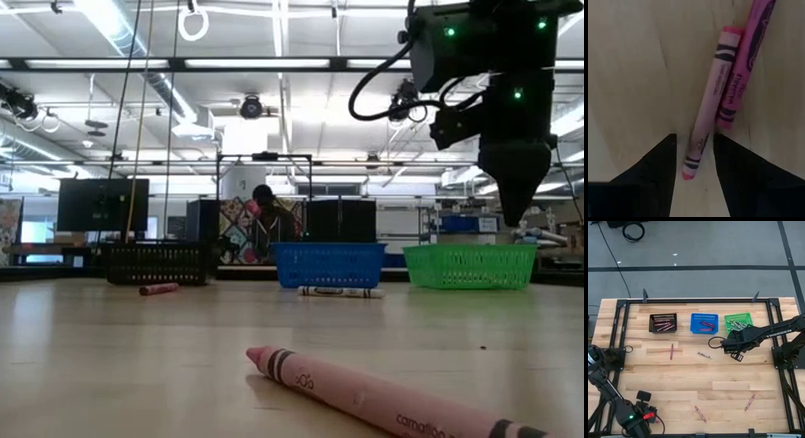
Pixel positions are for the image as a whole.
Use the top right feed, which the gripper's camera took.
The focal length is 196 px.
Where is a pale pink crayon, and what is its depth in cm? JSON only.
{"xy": [709, 108], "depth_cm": 10.3}
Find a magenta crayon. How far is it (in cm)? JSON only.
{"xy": [744, 66], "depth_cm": 9.2}
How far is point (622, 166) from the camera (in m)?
0.127
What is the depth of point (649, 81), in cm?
10.3
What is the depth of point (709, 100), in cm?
10.1
